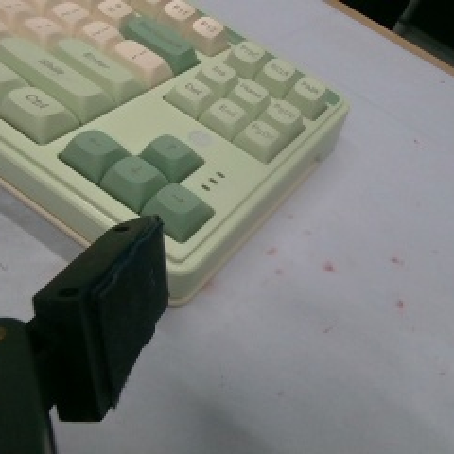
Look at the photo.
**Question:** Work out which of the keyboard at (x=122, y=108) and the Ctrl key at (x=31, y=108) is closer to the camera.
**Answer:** The Ctrl key, I think.

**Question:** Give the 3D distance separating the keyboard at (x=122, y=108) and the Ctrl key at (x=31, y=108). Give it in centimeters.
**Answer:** Estimated: 3cm.

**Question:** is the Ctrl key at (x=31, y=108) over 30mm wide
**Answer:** No.

